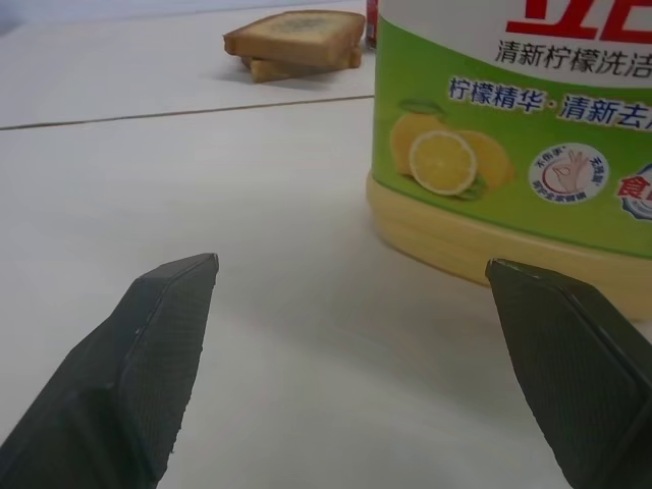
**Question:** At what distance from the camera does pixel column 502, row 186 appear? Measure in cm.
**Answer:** approx. 15.0 cm

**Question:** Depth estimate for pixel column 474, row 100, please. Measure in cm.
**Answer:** approx. 13.8 cm

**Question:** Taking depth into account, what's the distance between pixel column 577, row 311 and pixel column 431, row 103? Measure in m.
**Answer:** approx. 0.104 m

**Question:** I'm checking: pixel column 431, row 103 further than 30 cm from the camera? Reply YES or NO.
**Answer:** NO

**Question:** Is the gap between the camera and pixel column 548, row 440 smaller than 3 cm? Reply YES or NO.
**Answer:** NO

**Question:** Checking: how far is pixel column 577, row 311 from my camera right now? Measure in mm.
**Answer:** approx. 68 mm

